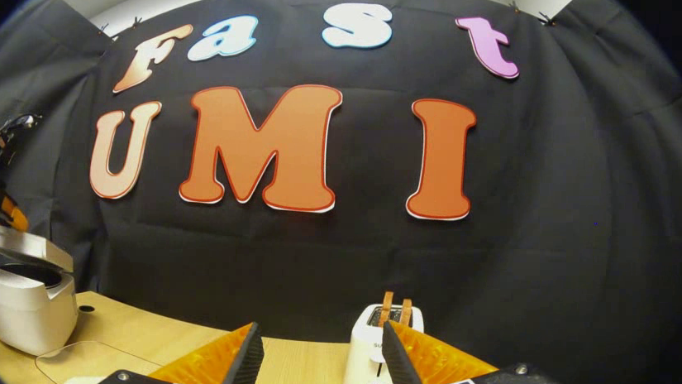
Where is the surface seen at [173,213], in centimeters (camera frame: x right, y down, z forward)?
(-38.6, 5.2, 52.3)

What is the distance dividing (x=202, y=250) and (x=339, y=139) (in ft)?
1.353

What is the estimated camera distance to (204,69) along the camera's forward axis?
0.567 metres

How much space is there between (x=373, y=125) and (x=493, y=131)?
30.7 centimetres

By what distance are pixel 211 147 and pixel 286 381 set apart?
577 millimetres

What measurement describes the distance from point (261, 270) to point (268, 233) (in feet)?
0.317

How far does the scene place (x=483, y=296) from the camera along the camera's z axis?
1.744ft

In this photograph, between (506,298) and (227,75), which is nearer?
(506,298)

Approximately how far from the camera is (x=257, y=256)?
0.533 m

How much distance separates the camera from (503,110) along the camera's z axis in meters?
0.574

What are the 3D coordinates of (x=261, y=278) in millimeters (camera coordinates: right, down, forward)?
(-173, 215, 537)

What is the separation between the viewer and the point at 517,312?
1.601 ft

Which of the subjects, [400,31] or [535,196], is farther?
[400,31]

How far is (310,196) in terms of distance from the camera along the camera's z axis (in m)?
0.528

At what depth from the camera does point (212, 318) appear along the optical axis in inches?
21.33

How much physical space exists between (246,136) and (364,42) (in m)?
0.405

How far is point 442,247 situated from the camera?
54.2cm

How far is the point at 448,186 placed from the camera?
54.1cm

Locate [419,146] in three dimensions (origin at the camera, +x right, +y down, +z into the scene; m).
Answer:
(0.169, -0.110, 0.546)

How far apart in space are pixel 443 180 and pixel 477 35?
58.8 cm
